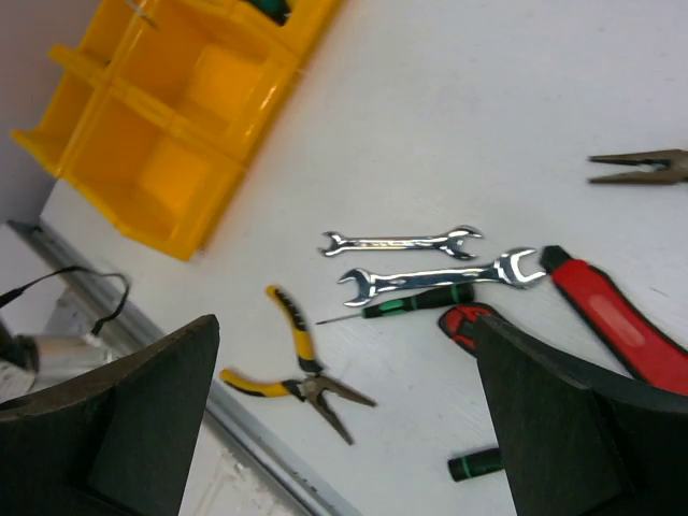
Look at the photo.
the screwdriver at pixel (455, 295) offset from the jaw tips along pointing direction (cm) = 12
fingers to the silver wrench at pixel (449, 242) forward along the gripper's pointing direction (cm) = 16
sideways move to the screwdriver at pixel (455, 295) (cm; use signs: + is right) = 9
the silver wrench at pixel (449, 242) sideways distance from gripper (cm; count right as positive) = 9
